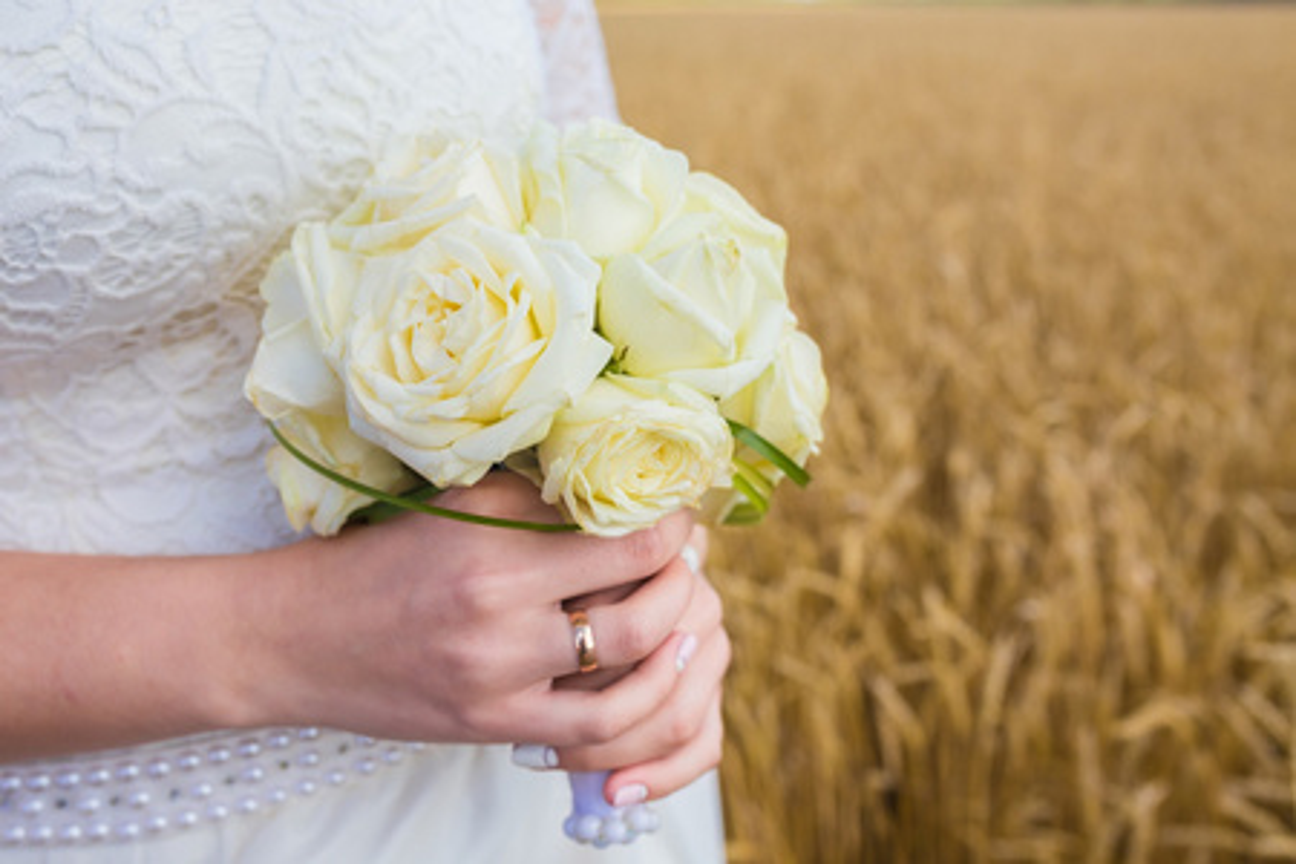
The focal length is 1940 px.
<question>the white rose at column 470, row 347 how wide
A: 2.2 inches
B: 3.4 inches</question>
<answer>B</answer>
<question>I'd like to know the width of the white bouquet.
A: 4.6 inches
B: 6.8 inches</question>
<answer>B</answer>
